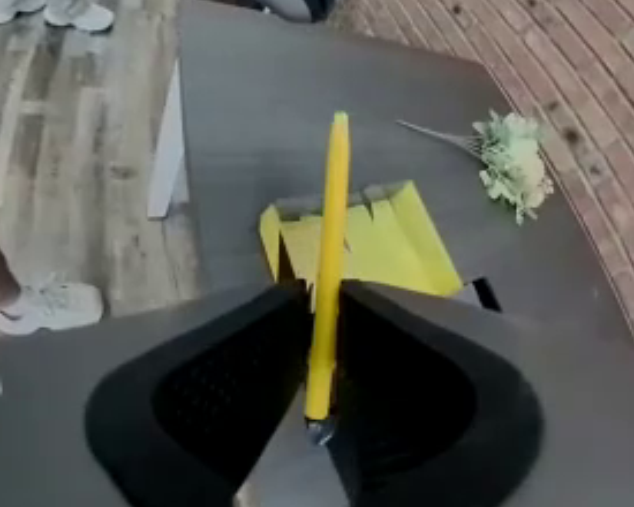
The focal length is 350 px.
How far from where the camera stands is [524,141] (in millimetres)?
572

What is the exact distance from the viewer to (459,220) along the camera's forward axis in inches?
20.79

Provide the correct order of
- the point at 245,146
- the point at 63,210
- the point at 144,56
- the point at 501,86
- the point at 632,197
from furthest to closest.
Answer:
the point at 144,56, the point at 63,210, the point at 501,86, the point at 632,197, the point at 245,146

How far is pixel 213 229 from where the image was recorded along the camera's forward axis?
351mm

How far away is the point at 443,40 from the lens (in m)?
0.903

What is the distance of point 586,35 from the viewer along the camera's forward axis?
0.573 meters

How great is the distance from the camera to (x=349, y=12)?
1227 millimetres

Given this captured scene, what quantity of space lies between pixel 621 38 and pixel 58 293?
153.4 cm

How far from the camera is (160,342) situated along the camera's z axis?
0.234 feet

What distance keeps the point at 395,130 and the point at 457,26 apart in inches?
25.22

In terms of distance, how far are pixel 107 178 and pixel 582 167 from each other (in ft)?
4.365

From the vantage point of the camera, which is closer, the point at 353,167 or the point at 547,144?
the point at 353,167

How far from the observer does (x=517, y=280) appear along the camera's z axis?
54.3 centimetres

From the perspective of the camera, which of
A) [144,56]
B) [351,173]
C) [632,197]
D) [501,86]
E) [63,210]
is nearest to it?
[351,173]

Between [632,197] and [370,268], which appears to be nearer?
[370,268]

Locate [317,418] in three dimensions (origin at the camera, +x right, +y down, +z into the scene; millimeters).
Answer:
(0, 62, 136)

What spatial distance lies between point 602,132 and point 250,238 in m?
0.796

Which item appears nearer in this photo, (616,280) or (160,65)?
(616,280)

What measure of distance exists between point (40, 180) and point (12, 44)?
595 millimetres

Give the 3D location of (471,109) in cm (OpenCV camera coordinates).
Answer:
(34.5, -29.7, 68.0)

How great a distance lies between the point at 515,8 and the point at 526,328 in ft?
3.323

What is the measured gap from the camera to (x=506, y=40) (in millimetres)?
743

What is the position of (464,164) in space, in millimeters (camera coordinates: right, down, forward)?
(267, -147, 587)
